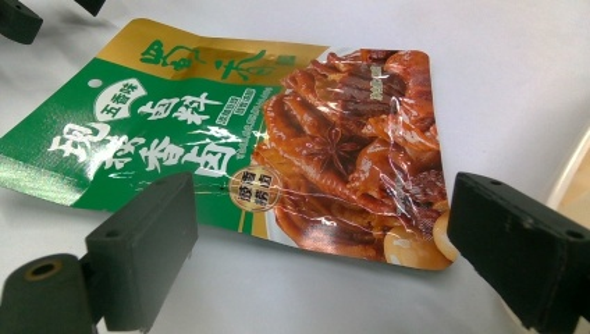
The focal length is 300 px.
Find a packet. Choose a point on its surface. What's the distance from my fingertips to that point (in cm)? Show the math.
Where the fingertips would meet: at (318, 184), depth ~ 11.2 cm
Packet: at (295, 123), depth ~ 17.1 cm
Ahead = object depth - fingertip depth = 17.1 - 11.2 = 5.9 cm
Right of the fingertips ~ -0.8 cm
Down from the fingertips ~ -3.1 cm
Distance = sqrt(ahead**2 + right**2 + down**2) = sqrt(5.9**2 + (-0.8)**2 + (-3.1)**2) = 6.7 cm
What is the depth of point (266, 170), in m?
0.15
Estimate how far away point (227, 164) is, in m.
0.15
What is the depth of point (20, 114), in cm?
19.9
